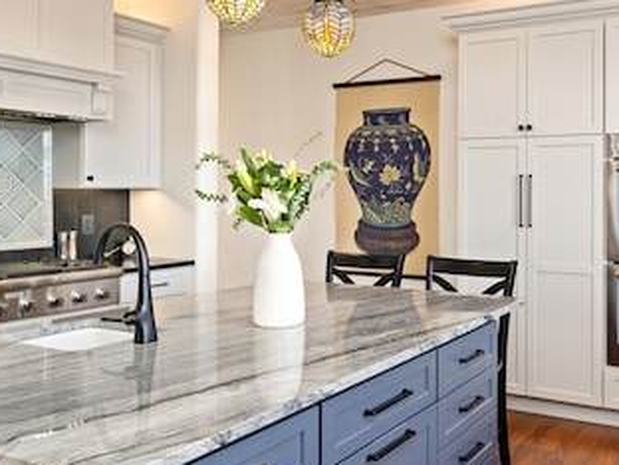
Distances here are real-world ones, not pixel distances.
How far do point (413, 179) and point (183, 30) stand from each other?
1.80 metres

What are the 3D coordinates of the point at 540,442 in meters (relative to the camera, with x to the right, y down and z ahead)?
(1.23, 1.11, 3.44)

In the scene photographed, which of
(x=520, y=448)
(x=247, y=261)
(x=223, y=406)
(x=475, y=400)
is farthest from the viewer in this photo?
(x=247, y=261)

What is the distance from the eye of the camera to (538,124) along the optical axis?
372 cm

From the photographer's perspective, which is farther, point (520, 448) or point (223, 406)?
point (520, 448)

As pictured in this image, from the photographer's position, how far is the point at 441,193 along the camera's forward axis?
4569 millimetres

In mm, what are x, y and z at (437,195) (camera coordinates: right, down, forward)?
(904, -258, 4590)

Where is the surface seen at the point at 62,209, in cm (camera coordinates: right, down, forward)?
(-148, -15, 441)

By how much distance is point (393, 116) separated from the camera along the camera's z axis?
473cm

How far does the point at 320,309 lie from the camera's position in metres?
2.49

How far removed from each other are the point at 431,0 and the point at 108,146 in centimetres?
227

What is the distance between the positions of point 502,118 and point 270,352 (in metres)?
2.59

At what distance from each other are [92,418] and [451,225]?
351cm

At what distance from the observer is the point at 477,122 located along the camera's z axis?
395 centimetres

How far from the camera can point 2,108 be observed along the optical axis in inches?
138

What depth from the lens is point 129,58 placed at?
4.21 metres

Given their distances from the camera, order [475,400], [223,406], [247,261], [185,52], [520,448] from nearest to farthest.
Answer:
[223,406]
[475,400]
[520,448]
[185,52]
[247,261]

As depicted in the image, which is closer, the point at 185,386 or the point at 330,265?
the point at 185,386

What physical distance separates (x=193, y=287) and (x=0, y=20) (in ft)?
5.78

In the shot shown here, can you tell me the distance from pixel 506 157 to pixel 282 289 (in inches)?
86.2

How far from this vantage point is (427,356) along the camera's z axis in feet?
6.57

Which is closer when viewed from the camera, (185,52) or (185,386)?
(185,386)

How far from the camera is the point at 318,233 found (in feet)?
17.1
